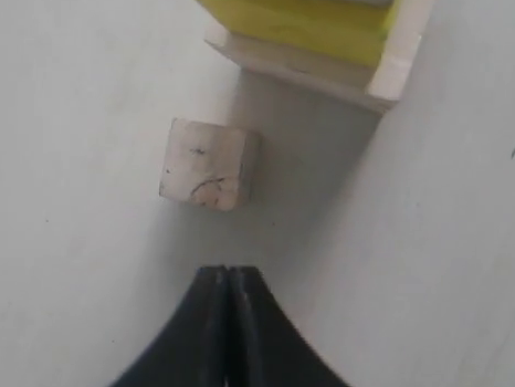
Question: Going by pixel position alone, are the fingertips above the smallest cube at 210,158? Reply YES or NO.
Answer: NO

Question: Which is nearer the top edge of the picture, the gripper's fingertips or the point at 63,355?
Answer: the gripper's fingertips

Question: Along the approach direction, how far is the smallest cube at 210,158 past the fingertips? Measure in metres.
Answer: ~0.143 metres

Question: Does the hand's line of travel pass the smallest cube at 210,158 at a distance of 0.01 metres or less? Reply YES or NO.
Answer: NO

